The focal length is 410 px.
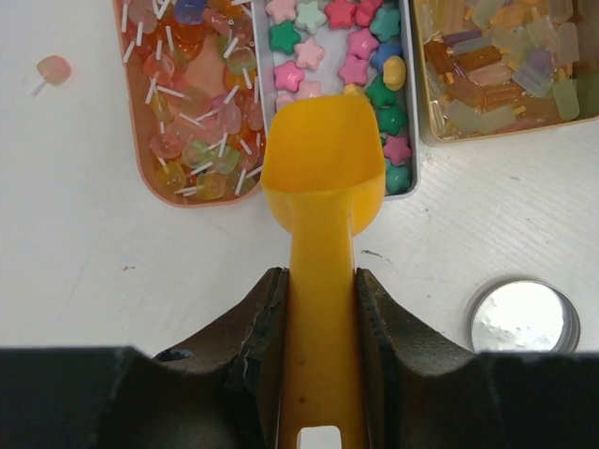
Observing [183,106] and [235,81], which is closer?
[235,81]

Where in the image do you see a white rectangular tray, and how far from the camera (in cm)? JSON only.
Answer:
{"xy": [411, 103], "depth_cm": 27.7}

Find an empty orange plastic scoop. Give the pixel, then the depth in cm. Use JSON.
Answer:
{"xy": [324, 164], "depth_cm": 15.4}

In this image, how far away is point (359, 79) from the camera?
30.3cm

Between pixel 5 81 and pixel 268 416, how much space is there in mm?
409

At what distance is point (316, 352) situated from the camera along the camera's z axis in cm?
11.1

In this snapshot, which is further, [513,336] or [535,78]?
[513,336]

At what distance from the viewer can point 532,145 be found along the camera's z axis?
302mm

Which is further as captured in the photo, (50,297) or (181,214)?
(50,297)

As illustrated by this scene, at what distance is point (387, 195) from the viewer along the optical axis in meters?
0.310

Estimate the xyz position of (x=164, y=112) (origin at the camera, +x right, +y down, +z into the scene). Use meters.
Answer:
(-0.105, -0.087, 0.326)

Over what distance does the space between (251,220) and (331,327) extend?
24.0cm

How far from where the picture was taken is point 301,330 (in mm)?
115

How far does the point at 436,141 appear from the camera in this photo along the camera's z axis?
0.288 metres

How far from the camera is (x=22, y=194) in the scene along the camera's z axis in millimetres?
379

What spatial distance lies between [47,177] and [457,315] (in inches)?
14.76

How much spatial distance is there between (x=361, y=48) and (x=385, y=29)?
0.021 meters

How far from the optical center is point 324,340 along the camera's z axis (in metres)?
0.112

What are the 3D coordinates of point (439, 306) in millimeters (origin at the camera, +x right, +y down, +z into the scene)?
(117, 68, 331)
